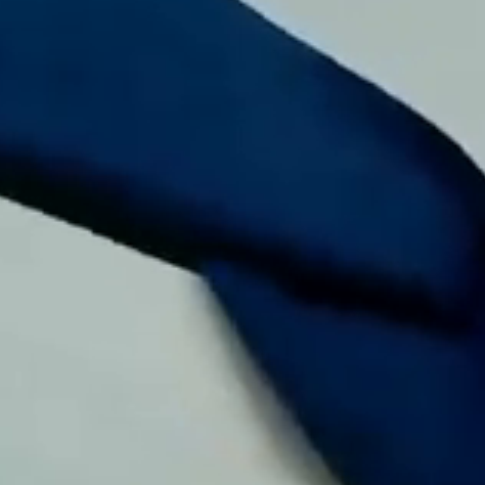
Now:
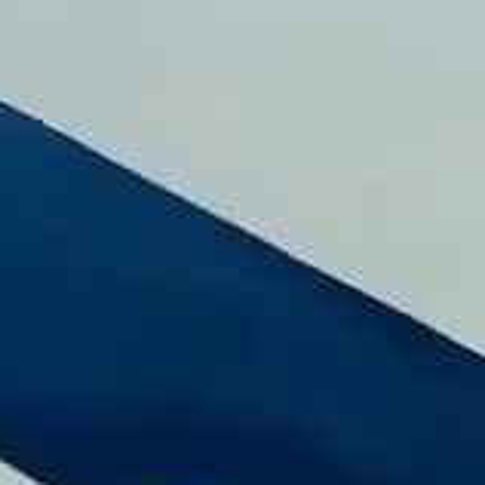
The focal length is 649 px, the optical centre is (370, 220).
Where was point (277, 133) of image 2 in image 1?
[400, 17]
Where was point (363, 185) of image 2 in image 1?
[484, 105]
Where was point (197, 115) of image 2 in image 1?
out of view
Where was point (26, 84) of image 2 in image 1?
out of view
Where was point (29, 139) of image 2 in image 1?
out of view
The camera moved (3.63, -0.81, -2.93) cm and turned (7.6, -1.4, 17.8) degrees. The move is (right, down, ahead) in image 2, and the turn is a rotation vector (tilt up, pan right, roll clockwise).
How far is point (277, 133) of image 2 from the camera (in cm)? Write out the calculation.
Match in image 1: (400, 17)
Lens distortion: too large to triangulate
Depth ≈ 26.3 cm
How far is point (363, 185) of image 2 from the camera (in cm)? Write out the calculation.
Match in image 1: (484, 105)
Lens distortion: small
Corrected for the turn = (484, 105) rotated by (-7.6, 1.4, -17.8) degrees = (471, 159)
Parallax in x = 471 - 363 = 108 px
Pixels from centre = 471 - 370 = 101 px
Depth = (focal length × move right - pixels from centre × move ahead) / parallax = (649 × 3.63 - 101 × (-2.93)) / 108 = (2355.87 - (-295.93)) / 108 = 2651.8 / 108 = 24.6 cm
